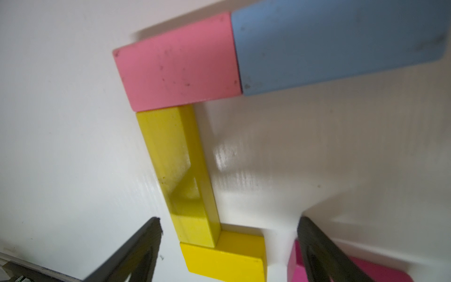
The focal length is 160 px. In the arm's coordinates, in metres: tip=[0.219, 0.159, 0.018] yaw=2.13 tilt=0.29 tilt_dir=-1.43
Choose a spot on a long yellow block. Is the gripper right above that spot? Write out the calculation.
Long yellow block: at (178, 171)
Where the gripper would land: (232, 212)
Offset right in the picture ≈ -0.031 m
Offset up in the picture ≈ 0.032 m
Picture right, in the arm's axes = (cos(yaw), sin(yaw)) = (cos(2.13), sin(2.13)) = (-0.531, 0.848)
Picture up, in the arm's axes = (-sin(yaw), cos(yaw)) = (-0.848, -0.531)
Move = offset right · picture right + offset up · picture up = -0.031 · (-0.531, 0.848) + 0.032 · (-0.848, -0.531) = (-0.011, -0.043) m
Goal = tip + move = (0.219, 0.159) + (-0.011, -0.043) = (0.208, 0.116) m
Distance to move = √((-0.011)² + (-0.043)²) = 0.044 m
Lined up (within 0.02 m)? 0.044 ≥ 0.02, so no
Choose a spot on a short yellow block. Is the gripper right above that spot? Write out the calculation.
Short yellow block: at (224, 259)
Where the gripper would land: (232, 212)
Offset right in the picture ≈ -0.003 m
Offset up in the picture ≈ -0.027 m
Picture right, in the arm's axes = (cos(yaw), sin(yaw)) = (cos(2.13), sin(2.13)) = (-0.531, 0.848)
Picture up, in the arm's axes = (-sin(yaw), cos(yaw)) = (-0.848, -0.531)
Move = offset right · picture right + offset up · picture up = -0.003 · (-0.531, 0.848) + (-0.027) · (-0.848, -0.531) = (0.024, 0.012) m
Goal = tip + move = (0.219, 0.159) + (0.024, 0.012) = (0.243, 0.171) m
Distance to move = √(0.024² + 0.012²) = 0.027 m
Lined up (within 0.02 m)? 0.027 ≥ 0.02, so no
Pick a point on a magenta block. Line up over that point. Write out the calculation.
Magenta block: at (299, 268)
Where the gripper would land: (232, 212)
Offset right in the picture ≈ 0.043 m
Offset up in the picture ≈ -0.015 m
Picture right, in the arm's axes = (cos(yaw), sin(yaw)) = (cos(2.13), sin(2.13)) = (-0.531, 0.848)
Picture up, in the arm's axes = (-sin(yaw), cos(yaw)) = (-0.848, -0.531)
Move = offset right · picture right + offset up · picture up = 0.043 · (-0.531, 0.848) + (-0.015) · (-0.848, -0.531) = (-0.010, 0.044) m
Goal = tip + move = (0.219, 0.159) + (-0.010, 0.044) = (0.209, 0.203) m
Distance to move = √((-0.010)² + 0.044²) = 0.045 m
Lined up before moving (within 0.02 m)? 0.045 ≥ 0.02, so no
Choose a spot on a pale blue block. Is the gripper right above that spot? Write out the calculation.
Pale blue block: at (336, 41)
Where the gripper would land: (232, 212)
Offset right in the picture ≈ 0.037 m
Offset up in the picture ≈ 0.091 m
Picture right, in the arm's axes = (cos(yaw), sin(yaw)) = (cos(2.13), sin(2.13)) = (-0.531, 0.848)
Picture up, in the arm's axes = (-sin(yaw), cos(yaw)) = (-0.848, -0.531)
Move = offset right · picture right + offset up · picture up = 0.037 · (-0.531, 0.848) + 0.091 · (-0.848, -0.531) = (-0.097, -0.017) m
Goal = tip + move = (0.219, 0.159) + (-0.097, -0.017) = (0.122, 0.142) m
Distance to move = √((-0.097)² + (-0.017)²) = 0.098 m
Lined up (within 0.02 m)? 0.098 ≥ 0.02, so no
